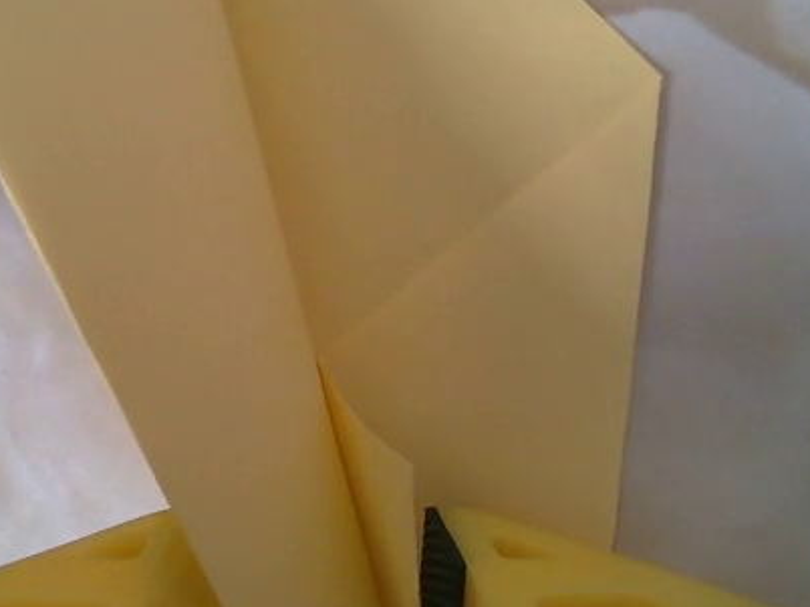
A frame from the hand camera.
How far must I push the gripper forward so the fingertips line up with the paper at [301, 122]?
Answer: 3.2 cm.
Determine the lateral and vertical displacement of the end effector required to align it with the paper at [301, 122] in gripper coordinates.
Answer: 0.3 cm to the left, 4.2 cm up.
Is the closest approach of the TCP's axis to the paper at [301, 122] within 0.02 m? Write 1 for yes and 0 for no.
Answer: 0
